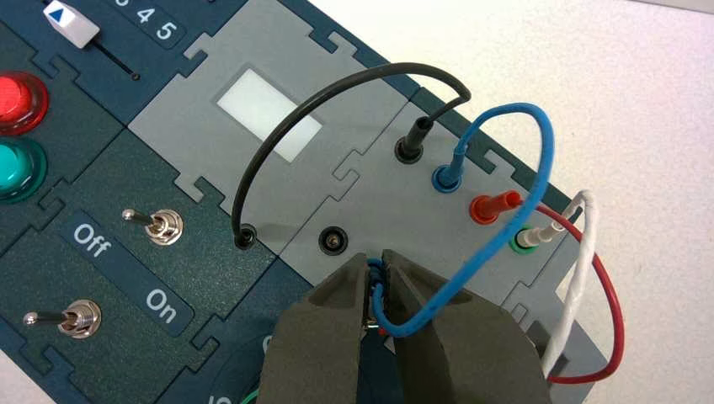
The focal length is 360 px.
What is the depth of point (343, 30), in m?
0.182
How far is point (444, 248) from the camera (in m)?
0.165
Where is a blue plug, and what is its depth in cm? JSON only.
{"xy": [446, 174], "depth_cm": 15.9}
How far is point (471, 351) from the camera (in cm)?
7.1
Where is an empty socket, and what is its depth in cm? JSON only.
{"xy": [334, 241], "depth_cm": 16.5}
